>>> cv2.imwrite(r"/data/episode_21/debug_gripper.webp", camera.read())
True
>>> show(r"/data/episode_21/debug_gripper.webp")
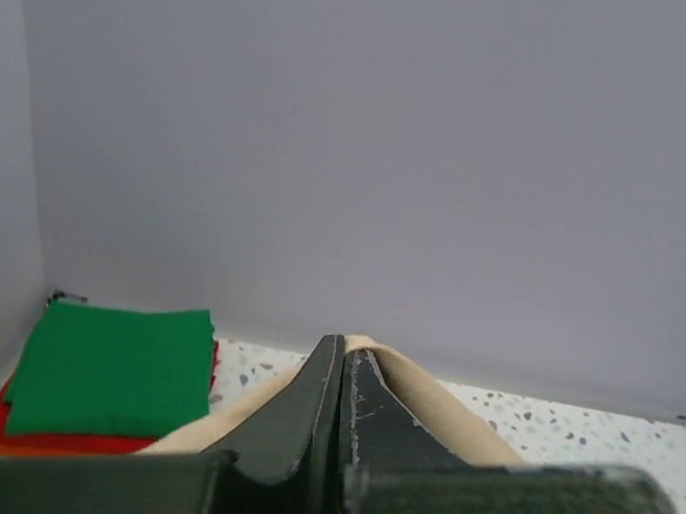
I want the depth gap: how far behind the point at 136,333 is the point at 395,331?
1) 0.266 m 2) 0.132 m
2) 0.132 m
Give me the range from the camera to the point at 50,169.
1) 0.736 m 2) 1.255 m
1) 0.736 m
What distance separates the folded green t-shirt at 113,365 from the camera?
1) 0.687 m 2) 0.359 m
1) 0.687 m
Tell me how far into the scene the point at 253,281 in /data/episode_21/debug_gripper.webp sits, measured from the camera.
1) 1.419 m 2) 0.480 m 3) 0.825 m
3) 0.825 m
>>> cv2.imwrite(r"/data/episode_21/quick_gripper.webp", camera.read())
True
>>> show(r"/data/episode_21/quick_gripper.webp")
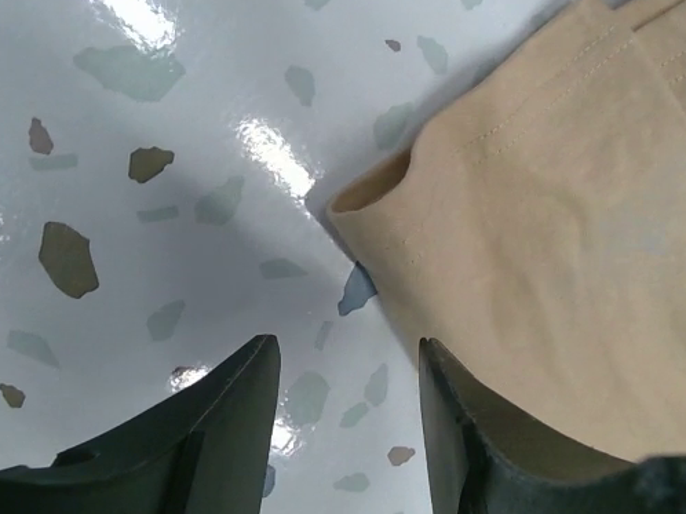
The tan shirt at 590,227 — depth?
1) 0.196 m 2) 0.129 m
1) 0.196 m
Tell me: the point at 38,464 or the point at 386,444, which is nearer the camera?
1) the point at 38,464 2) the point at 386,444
1) the point at 38,464
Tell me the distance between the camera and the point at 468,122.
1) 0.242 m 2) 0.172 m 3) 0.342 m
2) 0.172 m
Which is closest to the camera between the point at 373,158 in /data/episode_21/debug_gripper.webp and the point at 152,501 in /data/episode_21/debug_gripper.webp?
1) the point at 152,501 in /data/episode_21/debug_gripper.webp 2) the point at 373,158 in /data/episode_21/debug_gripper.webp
1) the point at 152,501 in /data/episode_21/debug_gripper.webp
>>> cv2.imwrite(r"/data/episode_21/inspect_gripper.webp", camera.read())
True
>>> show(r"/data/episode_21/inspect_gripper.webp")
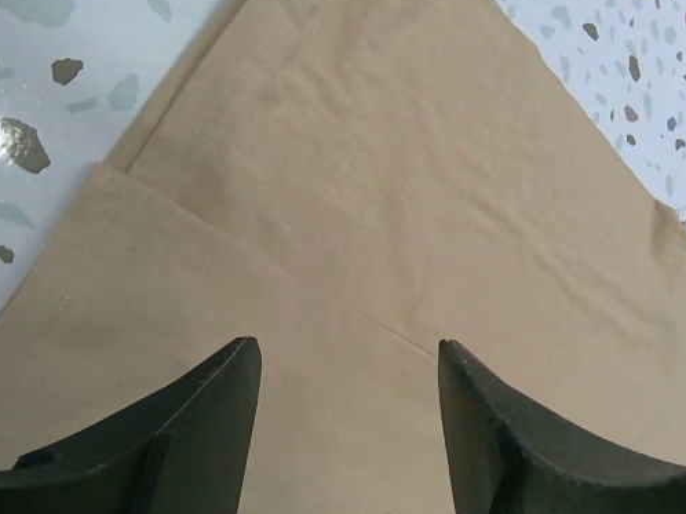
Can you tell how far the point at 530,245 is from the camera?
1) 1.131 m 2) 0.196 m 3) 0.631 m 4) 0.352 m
4) 0.352 m
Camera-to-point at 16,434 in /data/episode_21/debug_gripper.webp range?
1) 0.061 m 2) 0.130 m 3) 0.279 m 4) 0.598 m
4) 0.598 m
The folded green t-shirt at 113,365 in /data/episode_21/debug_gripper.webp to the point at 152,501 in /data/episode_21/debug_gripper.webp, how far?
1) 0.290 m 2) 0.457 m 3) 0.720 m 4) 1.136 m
3) 0.720 m
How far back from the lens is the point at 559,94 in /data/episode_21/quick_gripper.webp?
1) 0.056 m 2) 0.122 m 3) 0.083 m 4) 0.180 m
4) 0.180 m
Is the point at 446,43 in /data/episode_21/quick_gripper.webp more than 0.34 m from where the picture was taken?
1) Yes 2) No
2) No
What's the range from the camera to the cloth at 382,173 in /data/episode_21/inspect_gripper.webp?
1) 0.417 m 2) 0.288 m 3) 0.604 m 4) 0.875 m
2) 0.288 m
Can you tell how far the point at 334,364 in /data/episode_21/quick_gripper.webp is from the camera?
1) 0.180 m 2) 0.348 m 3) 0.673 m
1) 0.180 m
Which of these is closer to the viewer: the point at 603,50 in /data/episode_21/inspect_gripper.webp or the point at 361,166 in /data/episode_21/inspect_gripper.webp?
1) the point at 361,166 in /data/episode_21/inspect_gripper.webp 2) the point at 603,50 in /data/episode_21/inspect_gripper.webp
1) the point at 361,166 in /data/episode_21/inspect_gripper.webp
